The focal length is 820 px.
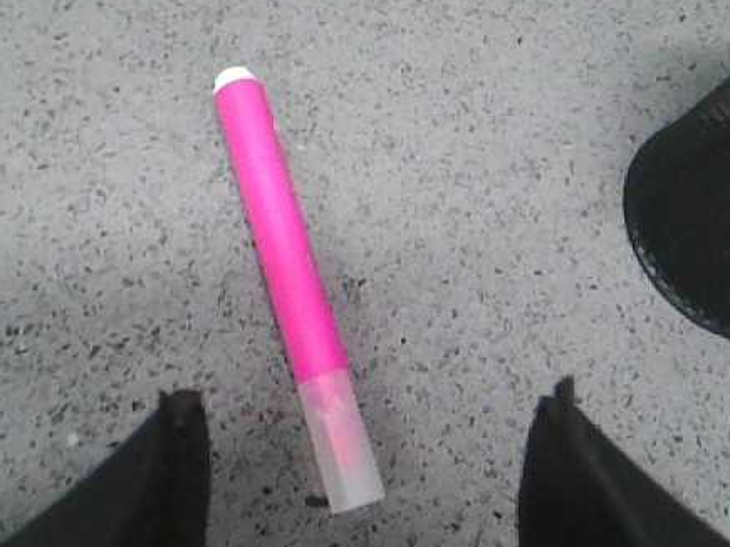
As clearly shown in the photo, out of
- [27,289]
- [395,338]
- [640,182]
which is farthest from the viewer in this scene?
[640,182]

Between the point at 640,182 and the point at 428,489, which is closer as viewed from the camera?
the point at 428,489

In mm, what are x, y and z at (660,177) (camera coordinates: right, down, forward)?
(97, -32, 269)

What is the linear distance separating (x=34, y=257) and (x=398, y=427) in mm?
113

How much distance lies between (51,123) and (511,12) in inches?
6.40

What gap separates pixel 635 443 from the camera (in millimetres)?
259

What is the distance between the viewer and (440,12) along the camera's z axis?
0.288 meters

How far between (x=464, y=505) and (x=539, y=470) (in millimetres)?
138

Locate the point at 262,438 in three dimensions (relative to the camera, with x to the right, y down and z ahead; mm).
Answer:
(-28, 45, 233)

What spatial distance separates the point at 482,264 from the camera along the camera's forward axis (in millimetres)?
264

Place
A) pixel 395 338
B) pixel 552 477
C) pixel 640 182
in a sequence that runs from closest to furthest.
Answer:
pixel 552 477
pixel 395 338
pixel 640 182

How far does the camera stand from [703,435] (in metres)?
0.265

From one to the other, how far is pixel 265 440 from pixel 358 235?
67 millimetres

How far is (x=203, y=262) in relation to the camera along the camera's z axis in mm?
242

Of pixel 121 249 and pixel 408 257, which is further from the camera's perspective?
pixel 408 257

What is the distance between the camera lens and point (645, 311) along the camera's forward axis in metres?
0.273

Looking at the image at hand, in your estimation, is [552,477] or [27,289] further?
[27,289]

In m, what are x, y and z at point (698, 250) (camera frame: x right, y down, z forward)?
(0.104, -0.007, 0.257)

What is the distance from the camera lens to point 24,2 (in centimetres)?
25.1

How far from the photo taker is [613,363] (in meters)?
0.265

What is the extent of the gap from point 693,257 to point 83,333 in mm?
184

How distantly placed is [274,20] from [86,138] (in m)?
0.073

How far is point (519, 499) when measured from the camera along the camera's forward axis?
0.119 m
